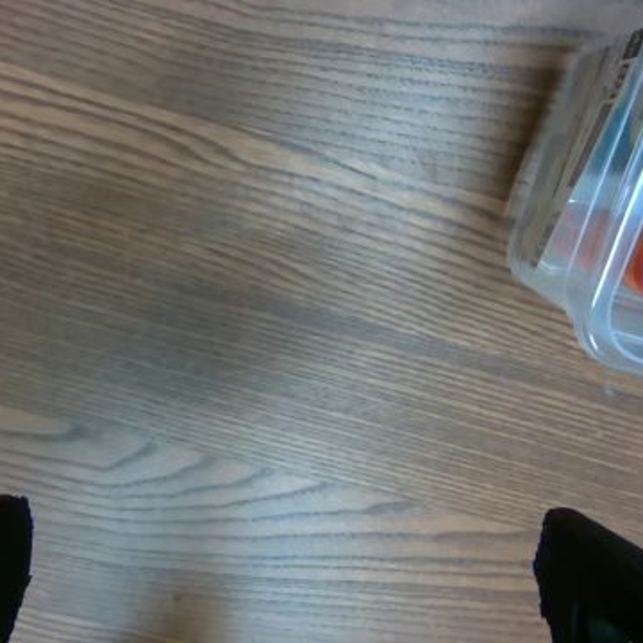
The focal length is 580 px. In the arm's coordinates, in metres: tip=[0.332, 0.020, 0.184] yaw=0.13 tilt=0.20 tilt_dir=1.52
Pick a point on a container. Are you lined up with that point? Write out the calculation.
Container: pixel (595, 186)
Spot straight below the gripper: (266, 290)
Offset right in the picture ≈ 0.112 m
Offset up in the picture ≈ 0.052 m
Picture right, in the arm's axes = (cos(yaw), sin(yaw)) = (cos(0.13), sin(0.13)) = (0.992, 0.130)
Picture up, in the arm's axes = (-sin(yaw), cos(yaw)) = (-0.130, 0.992)
Move = offset right × picture right + offset up × picture up = 0.112 × (0.992, 0.130) + 0.052 × (-0.130, 0.992) = (0.104, 0.066) m
New position = tip + move = (0.332, 0.020) + (0.104, 0.066) = (0.436, 0.086) m
Distance to move = √(0.104² + 0.066²) = 0.123 m
Lined up (within 0.02 m)? 0.123 ≥ 0.02, so no
